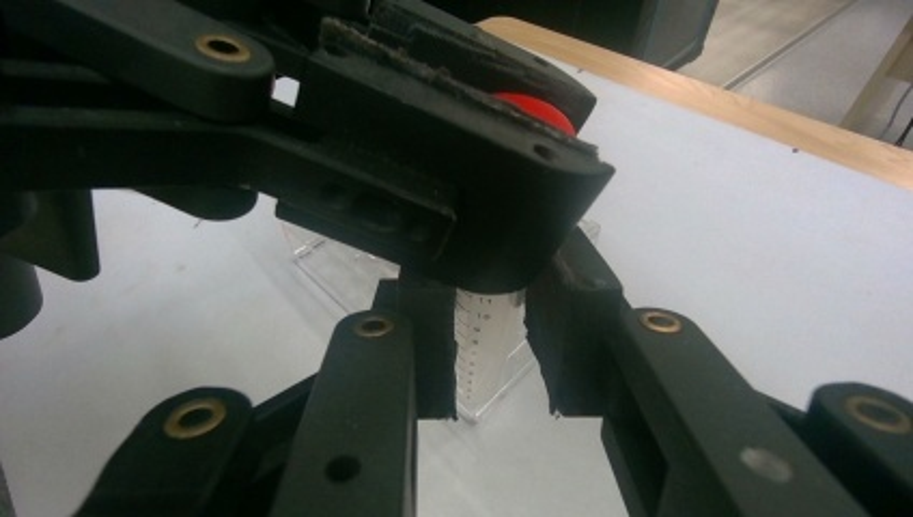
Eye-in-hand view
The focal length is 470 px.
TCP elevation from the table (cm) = 12.3
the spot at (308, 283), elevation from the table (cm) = 0.0
